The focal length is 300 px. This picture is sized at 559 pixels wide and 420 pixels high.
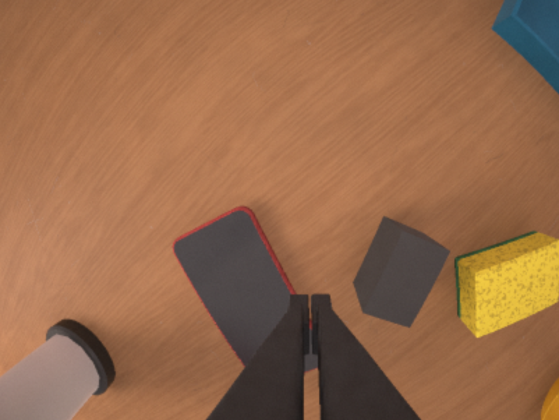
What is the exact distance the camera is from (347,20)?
0.185 metres

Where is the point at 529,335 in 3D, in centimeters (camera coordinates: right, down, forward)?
(24.1, 12.5, 20.6)

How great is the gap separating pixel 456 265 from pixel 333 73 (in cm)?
16.9

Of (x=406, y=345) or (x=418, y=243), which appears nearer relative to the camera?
(x=418, y=243)

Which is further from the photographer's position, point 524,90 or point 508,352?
point 508,352

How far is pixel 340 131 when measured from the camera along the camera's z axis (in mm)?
199

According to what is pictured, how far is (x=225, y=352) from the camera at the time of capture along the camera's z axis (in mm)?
237

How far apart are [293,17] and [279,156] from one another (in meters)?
0.105

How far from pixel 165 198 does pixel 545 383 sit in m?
0.447

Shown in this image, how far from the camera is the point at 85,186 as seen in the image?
0.227 m

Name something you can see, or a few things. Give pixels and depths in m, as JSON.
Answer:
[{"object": "block", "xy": [397, 272], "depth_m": 0.162}, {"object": "sponge", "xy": [508, 281], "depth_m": 0.165}, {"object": "phone", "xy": [239, 281], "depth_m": 0.215}]

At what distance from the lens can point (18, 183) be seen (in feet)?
0.781

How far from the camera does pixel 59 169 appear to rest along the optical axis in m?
0.229

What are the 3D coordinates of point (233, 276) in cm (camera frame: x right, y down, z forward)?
(-3.4, 4.9, 21.5)

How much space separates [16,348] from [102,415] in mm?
162

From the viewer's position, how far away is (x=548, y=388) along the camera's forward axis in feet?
0.697

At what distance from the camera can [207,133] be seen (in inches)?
8.23
